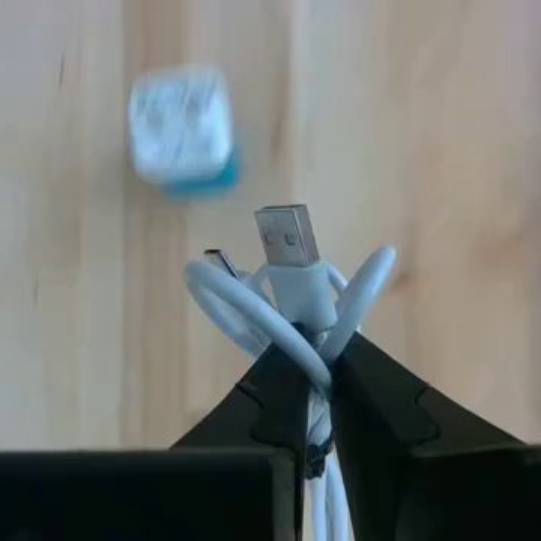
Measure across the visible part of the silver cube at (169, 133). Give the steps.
Real span ≈ 3.7 cm
Endpoints: (128, 140), (232, 125)
Apparent span = √((232 - 128)² + (140 - 125)²) = 105 px
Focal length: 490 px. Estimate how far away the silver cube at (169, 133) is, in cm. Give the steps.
Distance = focal length · real span / apparent span = 490 · 3.7 / 105 = 17.3 cm
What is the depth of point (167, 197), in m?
0.20
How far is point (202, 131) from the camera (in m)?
0.17
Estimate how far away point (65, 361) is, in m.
0.20
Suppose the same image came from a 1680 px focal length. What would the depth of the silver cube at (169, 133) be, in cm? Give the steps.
Distance = focal length · real span / apparent span = 1680 · 3.7 / 105 = 59.2 cm
